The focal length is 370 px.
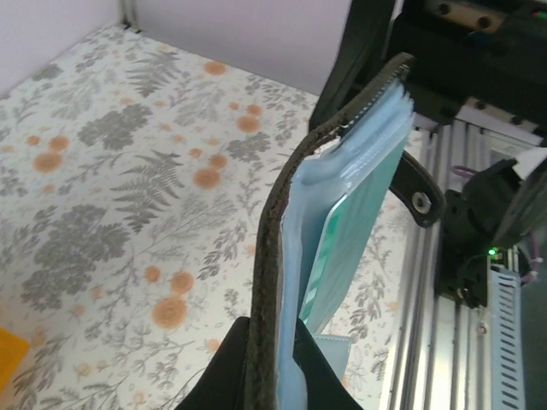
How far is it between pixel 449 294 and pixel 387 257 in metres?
0.093

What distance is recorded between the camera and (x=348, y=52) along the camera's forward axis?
169 mm

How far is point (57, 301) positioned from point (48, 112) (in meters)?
0.343

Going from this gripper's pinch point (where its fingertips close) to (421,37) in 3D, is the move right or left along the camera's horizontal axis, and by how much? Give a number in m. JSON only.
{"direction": "right", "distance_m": 0.077}

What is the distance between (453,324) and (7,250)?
1.900 feet

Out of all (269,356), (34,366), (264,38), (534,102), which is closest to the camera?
(269,356)

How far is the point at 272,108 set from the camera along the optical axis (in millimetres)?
694

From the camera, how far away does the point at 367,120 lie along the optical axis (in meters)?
0.109

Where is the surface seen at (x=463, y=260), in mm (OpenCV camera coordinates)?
(271, 79, 534)

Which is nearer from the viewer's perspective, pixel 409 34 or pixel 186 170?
pixel 409 34

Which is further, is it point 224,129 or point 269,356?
point 224,129

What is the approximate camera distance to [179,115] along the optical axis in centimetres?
64.4

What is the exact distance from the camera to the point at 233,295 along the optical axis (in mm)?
467

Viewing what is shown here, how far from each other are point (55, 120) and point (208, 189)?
285mm

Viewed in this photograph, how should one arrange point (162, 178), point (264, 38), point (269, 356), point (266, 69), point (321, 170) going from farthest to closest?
point (266, 69), point (264, 38), point (162, 178), point (321, 170), point (269, 356)

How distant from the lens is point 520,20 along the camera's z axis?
0.161 meters

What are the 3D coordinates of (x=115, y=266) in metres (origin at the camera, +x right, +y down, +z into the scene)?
(-0.201, 0.078, 0.464)

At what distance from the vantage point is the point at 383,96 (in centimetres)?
11.3

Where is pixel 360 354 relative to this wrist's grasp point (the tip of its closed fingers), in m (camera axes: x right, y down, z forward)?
(0.105, 0.146, 0.352)

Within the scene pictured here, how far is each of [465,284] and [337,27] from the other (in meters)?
0.505

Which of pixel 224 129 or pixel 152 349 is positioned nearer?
pixel 152 349

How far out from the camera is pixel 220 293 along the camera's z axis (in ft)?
1.524

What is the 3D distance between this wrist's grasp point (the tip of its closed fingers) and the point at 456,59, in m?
0.170

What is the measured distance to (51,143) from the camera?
564mm

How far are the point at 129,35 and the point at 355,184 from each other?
2.674 ft

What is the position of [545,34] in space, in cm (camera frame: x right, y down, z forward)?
(11.4, -7.1, 15.6)

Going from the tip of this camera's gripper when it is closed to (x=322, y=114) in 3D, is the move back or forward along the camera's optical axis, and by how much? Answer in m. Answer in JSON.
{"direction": "forward", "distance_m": 0.075}
